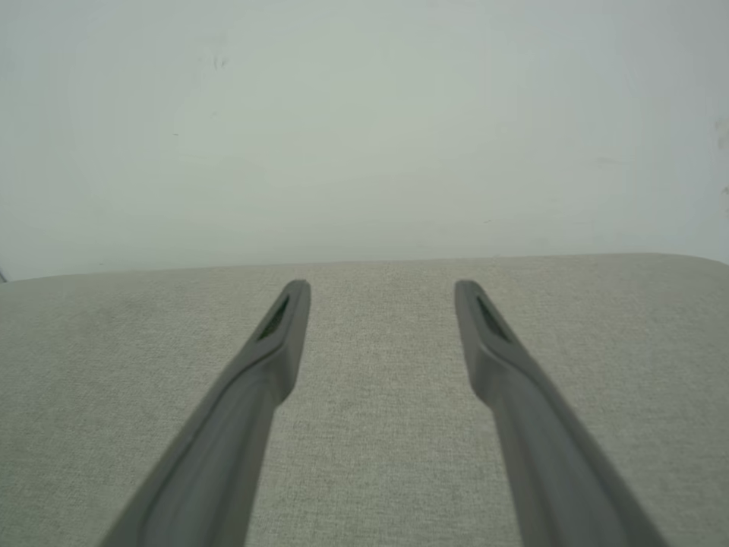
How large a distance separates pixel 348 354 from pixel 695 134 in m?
0.571

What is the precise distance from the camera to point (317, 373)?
0.304 m

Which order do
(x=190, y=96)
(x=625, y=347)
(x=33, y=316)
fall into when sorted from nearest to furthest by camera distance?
1. (x=625, y=347)
2. (x=33, y=316)
3. (x=190, y=96)

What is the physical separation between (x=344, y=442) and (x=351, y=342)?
99 millimetres

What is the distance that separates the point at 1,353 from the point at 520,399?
52.3cm

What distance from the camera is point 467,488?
214 mm

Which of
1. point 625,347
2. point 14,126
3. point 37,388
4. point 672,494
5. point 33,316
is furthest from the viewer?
point 14,126

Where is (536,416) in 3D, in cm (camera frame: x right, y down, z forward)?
(3.1, 2.6, 6.6)

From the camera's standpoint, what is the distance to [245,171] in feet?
1.992

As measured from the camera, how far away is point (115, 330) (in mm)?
395

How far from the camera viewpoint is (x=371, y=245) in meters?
0.641

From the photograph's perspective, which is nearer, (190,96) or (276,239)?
(190,96)

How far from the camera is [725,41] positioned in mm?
430

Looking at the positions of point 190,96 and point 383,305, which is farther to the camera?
point 190,96

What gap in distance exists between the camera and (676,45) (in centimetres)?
44.2

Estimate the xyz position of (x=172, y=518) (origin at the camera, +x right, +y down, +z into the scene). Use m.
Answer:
(-0.028, 0.036, 0.054)

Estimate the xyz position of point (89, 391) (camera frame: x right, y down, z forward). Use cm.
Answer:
(-23.5, 10.1, 31.9)

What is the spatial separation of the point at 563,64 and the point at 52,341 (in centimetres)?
69.1

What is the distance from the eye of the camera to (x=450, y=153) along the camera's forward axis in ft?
1.798

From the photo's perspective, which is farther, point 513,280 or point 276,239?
point 276,239

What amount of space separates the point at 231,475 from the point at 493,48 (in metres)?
0.564

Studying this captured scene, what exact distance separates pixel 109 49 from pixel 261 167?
0.898 feet

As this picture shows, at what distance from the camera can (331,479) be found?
0.229 meters
